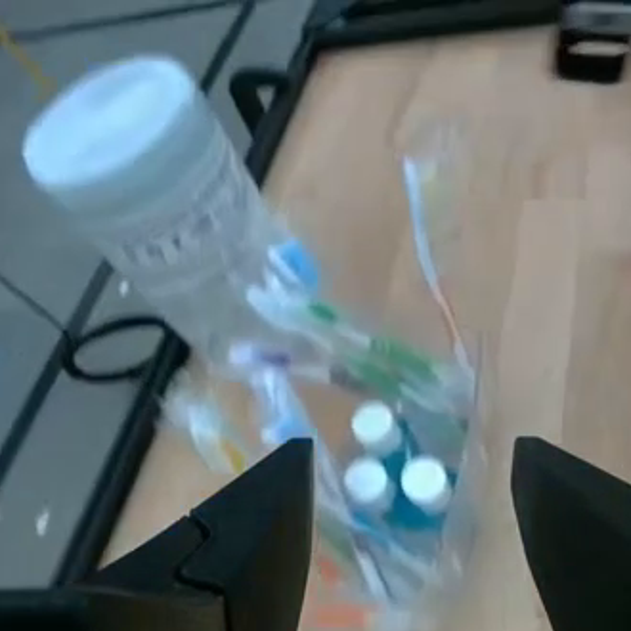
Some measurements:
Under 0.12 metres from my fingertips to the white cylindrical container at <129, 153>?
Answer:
no
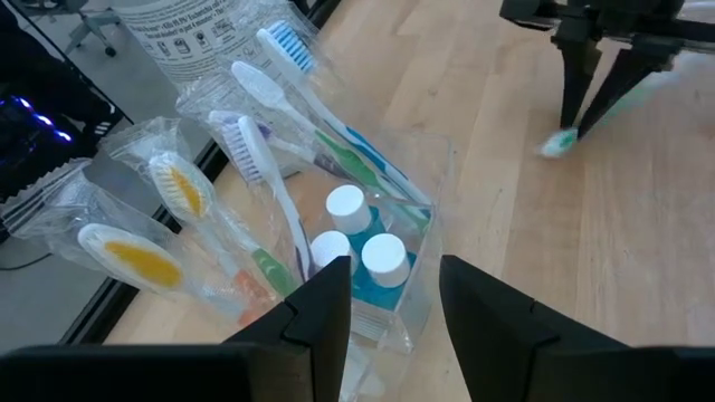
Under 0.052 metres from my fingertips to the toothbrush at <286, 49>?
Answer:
no
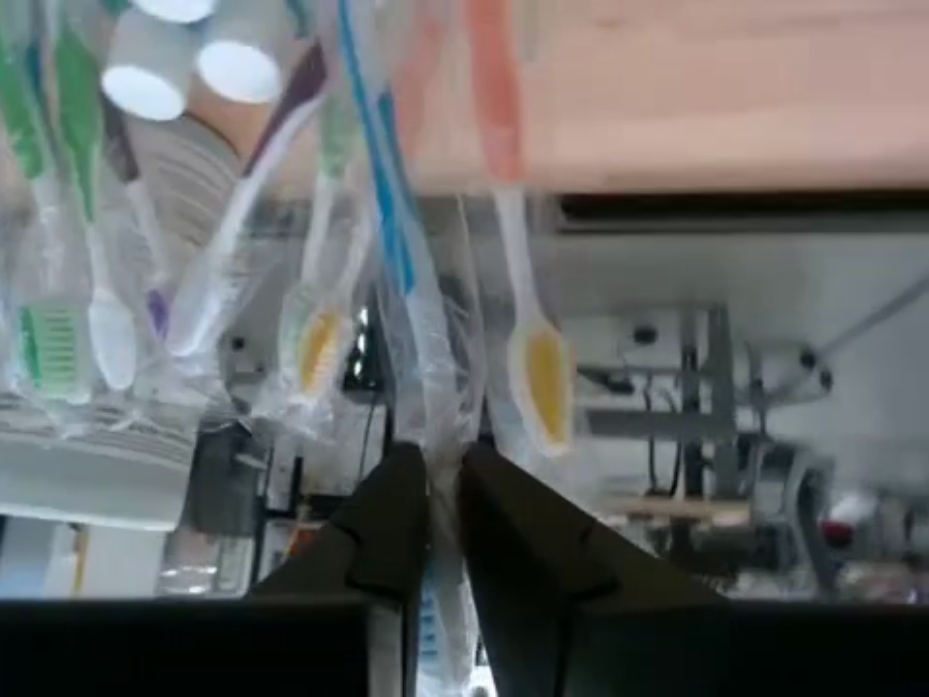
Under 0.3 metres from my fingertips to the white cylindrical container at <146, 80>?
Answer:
yes
